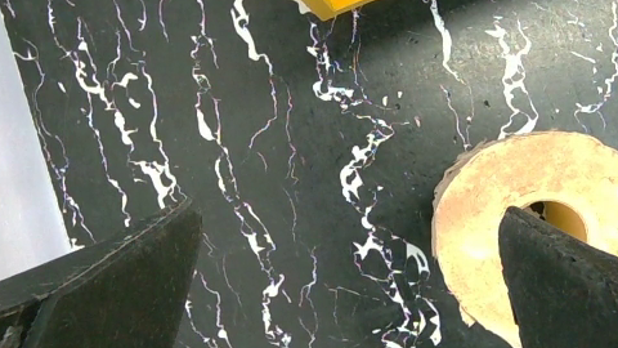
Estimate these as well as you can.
Question: How much farther forward along the gripper's axis is the fat tan roll than the fingertips, in inches? Tell me briefly.
Answer: 3 inches from the fingertips.

Question: distance left right from fingers to the fat tan roll, in inches? Tell me briefly.
Answer: Looks like 4 inches right.

